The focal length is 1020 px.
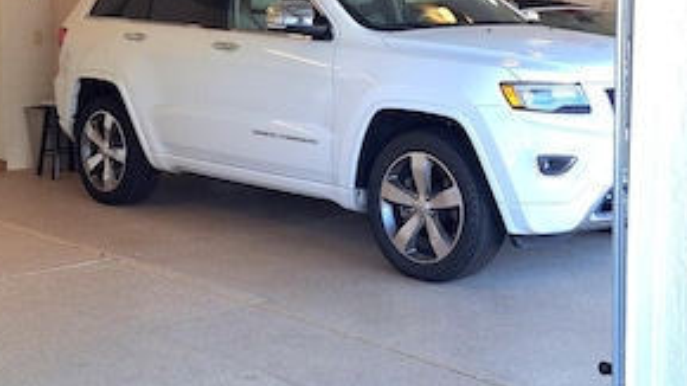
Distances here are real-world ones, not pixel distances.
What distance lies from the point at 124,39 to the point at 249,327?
9.86 ft

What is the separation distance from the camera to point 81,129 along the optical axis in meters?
7.36

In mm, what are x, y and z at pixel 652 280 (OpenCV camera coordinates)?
(917, 258, 3023)

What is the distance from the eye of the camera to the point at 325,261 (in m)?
5.75

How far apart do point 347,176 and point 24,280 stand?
1.77 m

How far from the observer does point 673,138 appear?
2905 millimetres

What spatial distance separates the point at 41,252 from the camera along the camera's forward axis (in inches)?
235

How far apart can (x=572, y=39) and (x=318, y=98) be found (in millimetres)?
1430

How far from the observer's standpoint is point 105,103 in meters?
7.14

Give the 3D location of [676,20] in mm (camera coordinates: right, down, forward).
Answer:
(953, -495, 2861)

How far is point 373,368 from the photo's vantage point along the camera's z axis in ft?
13.5

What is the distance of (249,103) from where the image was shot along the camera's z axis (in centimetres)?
602

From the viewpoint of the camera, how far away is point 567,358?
13.8 feet

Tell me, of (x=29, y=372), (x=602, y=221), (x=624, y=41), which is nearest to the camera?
(x=624, y=41)

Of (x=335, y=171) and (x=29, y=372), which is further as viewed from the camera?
(x=335, y=171)

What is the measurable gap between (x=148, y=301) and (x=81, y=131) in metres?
2.72

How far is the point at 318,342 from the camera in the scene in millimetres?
4414

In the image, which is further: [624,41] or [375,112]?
[375,112]

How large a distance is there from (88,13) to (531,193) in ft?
12.7

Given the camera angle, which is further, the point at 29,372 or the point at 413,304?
the point at 413,304

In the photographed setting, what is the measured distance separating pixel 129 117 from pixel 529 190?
3208 mm

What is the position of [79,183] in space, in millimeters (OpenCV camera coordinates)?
(-2158, -83, 8358)

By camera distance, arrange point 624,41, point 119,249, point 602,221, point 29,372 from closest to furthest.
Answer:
point 624,41
point 29,372
point 602,221
point 119,249
